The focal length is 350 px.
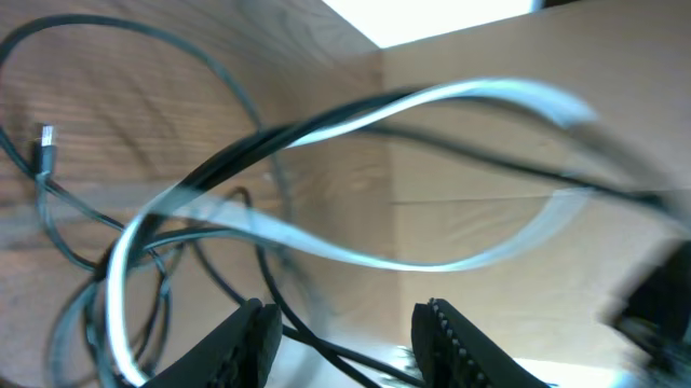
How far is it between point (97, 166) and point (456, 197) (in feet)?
2.541

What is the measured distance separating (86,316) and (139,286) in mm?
44

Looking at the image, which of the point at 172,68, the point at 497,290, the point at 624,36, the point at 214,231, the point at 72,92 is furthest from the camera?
the point at 497,290

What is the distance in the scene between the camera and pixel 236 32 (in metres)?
0.419

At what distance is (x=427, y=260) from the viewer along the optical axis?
938mm

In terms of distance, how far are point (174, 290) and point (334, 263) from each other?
13.15 inches

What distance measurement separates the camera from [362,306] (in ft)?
2.414

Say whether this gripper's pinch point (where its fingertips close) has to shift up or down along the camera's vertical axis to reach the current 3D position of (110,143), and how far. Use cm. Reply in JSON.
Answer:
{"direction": "up", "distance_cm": 7.4}

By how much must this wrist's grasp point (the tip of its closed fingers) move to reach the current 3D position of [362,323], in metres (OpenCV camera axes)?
(0.031, 0.237, 0.637)

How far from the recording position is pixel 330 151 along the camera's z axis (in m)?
0.635

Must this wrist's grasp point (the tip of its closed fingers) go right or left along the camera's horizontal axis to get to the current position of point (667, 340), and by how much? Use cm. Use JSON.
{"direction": "right", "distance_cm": 15.6}

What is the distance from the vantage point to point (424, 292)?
37.40 inches

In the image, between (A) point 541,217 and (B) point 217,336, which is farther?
(A) point 541,217

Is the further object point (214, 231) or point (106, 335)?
point (214, 231)

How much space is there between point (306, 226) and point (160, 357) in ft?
0.897

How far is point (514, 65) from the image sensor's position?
2.599 feet

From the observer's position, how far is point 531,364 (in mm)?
849

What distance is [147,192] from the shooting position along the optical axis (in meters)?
0.306

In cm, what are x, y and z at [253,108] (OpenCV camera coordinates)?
(-12.0, -10.9, 44.2)

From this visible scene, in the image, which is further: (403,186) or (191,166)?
(403,186)

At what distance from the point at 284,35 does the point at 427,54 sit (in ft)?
1.556

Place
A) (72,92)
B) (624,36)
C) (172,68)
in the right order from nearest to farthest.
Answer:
1. (72,92)
2. (172,68)
3. (624,36)

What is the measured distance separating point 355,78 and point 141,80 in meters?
0.517

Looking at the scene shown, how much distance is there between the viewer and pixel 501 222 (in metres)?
0.848

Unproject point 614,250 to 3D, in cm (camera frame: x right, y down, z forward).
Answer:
(57.9, 12.2, 75.3)

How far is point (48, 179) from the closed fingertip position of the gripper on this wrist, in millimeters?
255

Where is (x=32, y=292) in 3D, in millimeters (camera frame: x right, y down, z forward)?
(-208, 65, 229)
